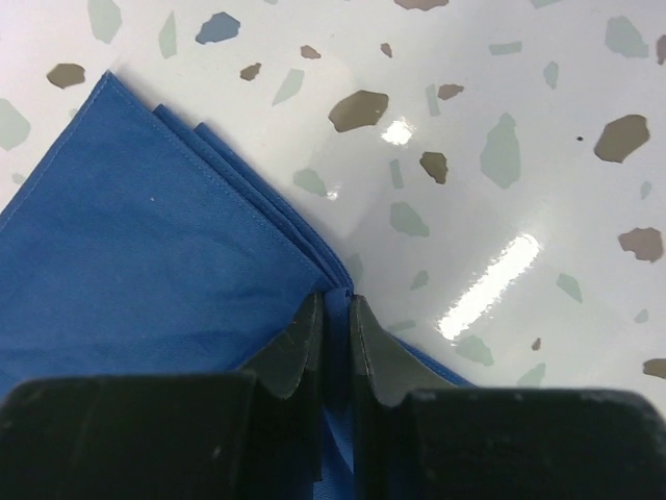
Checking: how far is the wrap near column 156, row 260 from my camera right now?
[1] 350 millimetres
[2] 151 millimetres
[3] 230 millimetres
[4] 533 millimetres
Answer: [2] 151 millimetres
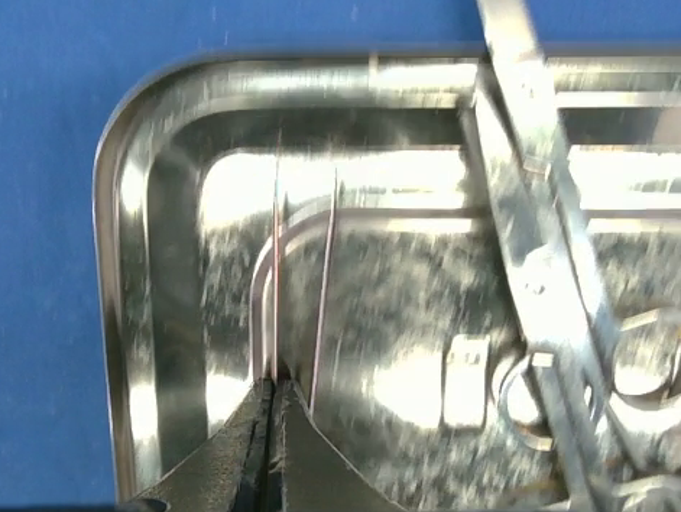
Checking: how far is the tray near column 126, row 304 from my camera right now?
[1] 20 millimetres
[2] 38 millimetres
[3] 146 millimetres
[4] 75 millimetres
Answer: [3] 146 millimetres
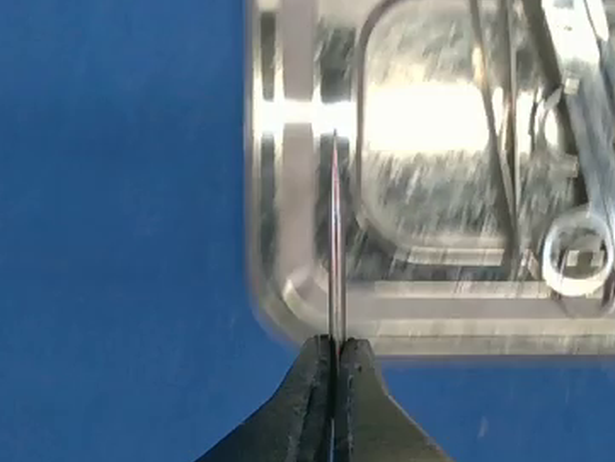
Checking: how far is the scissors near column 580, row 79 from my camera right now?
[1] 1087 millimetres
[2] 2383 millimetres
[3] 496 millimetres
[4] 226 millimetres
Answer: [4] 226 millimetres
